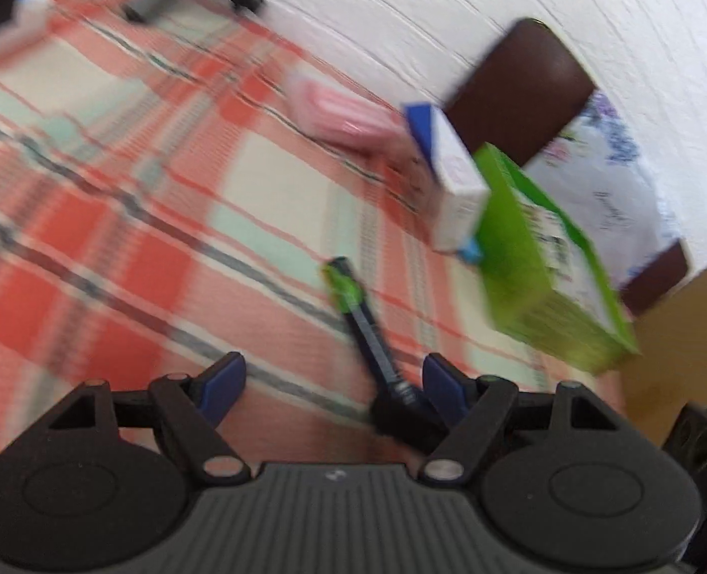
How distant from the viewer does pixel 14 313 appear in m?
0.100

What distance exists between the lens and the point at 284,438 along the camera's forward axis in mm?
154

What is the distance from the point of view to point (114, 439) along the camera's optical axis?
60mm

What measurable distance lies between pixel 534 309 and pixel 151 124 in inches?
12.41

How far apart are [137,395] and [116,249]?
3.44 inches

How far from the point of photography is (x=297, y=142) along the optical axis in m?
0.274

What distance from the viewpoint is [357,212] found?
10.83 inches

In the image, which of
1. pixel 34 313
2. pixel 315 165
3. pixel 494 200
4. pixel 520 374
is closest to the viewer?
pixel 34 313

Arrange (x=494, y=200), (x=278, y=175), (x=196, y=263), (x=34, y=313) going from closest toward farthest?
(x=34, y=313) < (x=196, y=263) < (x=278, y=175) < (x=494, y=200)

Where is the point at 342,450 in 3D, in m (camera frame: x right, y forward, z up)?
(-0.005, 0.169, -0.079)

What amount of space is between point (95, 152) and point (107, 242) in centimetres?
6.4

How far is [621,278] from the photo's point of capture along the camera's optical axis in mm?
739

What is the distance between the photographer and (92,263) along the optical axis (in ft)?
0.433

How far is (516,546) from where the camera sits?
4.3cm

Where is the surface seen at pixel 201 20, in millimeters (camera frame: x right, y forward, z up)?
(-158, 299, 282)

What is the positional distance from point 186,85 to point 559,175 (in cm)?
57.7

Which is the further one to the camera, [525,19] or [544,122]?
[544,122]

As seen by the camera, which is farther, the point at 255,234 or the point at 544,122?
the point at 544,122

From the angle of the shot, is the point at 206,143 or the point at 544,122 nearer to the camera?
the point at 206,143

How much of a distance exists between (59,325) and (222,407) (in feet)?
0.248

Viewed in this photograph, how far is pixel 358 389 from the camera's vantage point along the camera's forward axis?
19.5cm

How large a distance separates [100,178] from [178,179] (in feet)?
0.149

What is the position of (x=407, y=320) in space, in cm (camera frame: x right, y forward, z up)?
(3.6, 24.9, -2.2)
